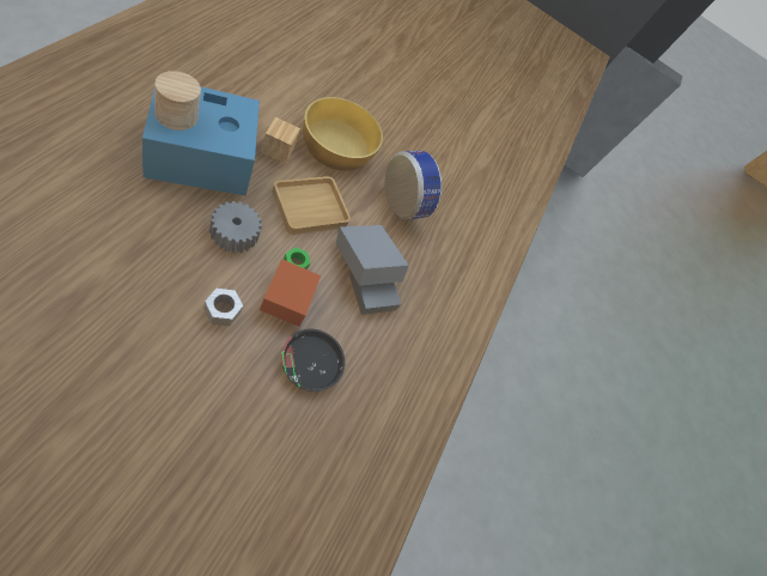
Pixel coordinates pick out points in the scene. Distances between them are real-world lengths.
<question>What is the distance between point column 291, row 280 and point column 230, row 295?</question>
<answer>6 centimetres</answer>
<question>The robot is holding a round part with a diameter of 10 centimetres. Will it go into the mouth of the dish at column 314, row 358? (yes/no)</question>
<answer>No</answer>
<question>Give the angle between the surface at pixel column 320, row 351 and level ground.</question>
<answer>0 degrees</answer>
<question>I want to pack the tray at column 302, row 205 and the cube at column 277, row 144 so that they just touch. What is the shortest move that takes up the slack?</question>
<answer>4 centimetres</answer>
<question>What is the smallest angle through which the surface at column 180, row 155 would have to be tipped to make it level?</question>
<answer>90 degrees</answer>
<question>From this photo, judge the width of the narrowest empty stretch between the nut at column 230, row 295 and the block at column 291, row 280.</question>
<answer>2 centimetres</answer>
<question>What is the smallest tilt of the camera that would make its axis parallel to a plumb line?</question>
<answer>37 degrees</answer>
